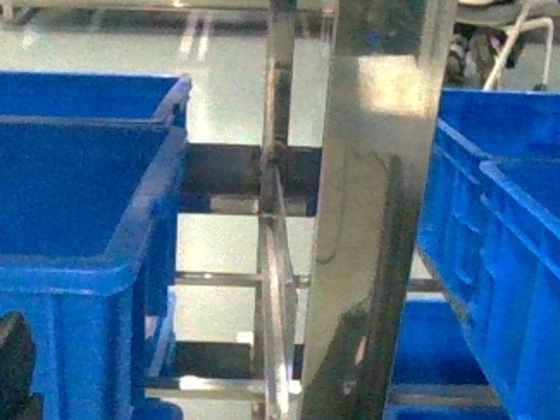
1. Which of the spot at pixel <495, 300> and the spot at pixel <26, 314> is at the front, depth-wise?
The spot at pixel <26, 314>
2. Pick the nearer of the spot at pixel <553, 324> and the spot at pixel <21, 381>.
The spot at pixel <21, 381>
3. Along the viewing direction, how far away is the spot at pixel <536, 305>? (in centimeters)
50 centimetres
4. Find the distance between the spot at pixel <536, 305> and the spot at pixel <80, 369>. (in centimeters)
31 centimetres
5. If I'm looking through this camera, how far away is the spot at pixel <126, 102>? (in centimeters)
101 centimetres
6. Estimate the distance between the camera and the spot at pixel <80, 369>. (in centimeters)
39 centimetres
